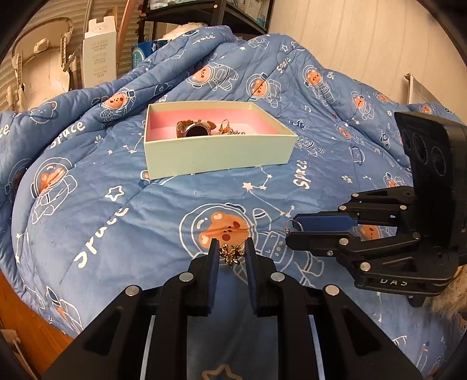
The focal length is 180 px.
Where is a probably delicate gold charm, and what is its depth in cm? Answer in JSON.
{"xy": [231, 256], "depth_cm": 13.5}
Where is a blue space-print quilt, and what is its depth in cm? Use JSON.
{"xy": [86, 226], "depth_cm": 12.3}
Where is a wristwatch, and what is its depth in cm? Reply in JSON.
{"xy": [187, 128], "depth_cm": 22.4}
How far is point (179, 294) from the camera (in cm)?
6.6
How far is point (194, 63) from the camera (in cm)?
34.7
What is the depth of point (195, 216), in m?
0.162
